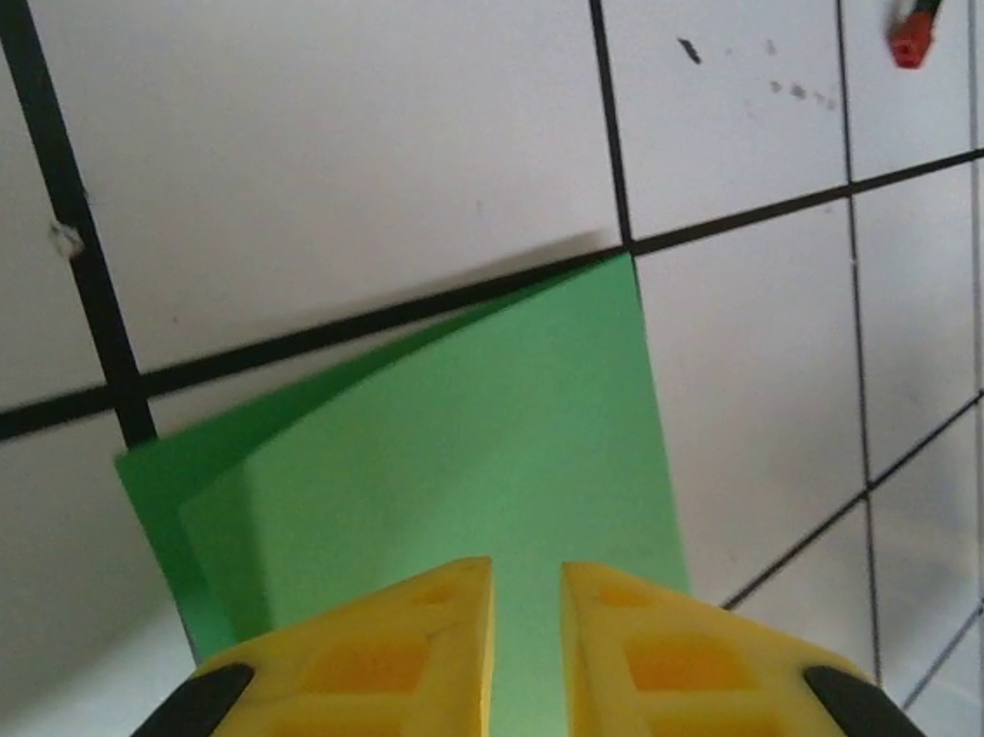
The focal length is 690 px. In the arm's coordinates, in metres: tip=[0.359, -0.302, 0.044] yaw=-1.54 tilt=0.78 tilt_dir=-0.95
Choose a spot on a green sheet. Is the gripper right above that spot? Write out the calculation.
Green sheet: at (508, 447)
Going straight down, the gripper lands at: (402, 530)
Offset right in the picture ≈ 0.023 m
Offset up in the picture ≈ 0.012 m
Picture right, in the arm's axes = (cos(yaw), sin(yaw)) = (cos(-1.54), sin(-1.54)) = (0.031, -1.000)
Picture up, in the arm's axes = (-sin(yaw), cos(yaw)) = (1.000, 0.031)
Move = offset right · picture right + offset up · picture up = 0.023 · (0.031, -1.000) + 0.012 · (1.000, 0.031) = (0.013, -0.023) m
Goal = tip + move = (0.359, -0.302) + (0.013, -0.023) = (0.372, -0.325) m
Length of the move = √(0.013² + (-0.023)²) = 0.026 m
Lined up (within 0.02 m)? 0.026 ≥ 0.02, so no
